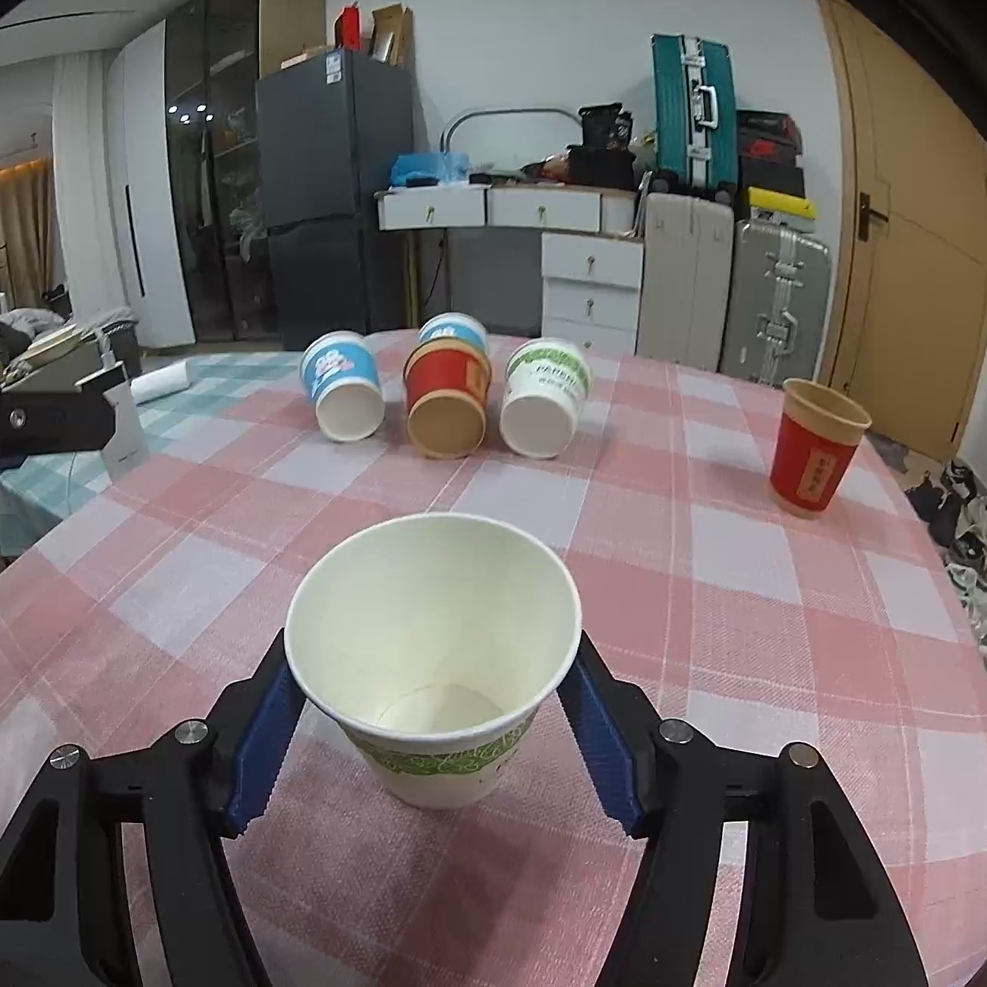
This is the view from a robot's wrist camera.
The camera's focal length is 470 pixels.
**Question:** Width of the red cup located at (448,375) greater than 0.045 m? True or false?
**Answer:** True

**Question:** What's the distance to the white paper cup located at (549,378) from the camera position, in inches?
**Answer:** 12.7 in

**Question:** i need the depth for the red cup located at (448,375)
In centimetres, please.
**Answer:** 33.2 cm

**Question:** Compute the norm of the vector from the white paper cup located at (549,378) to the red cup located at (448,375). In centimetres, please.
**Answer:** 7.4 cm

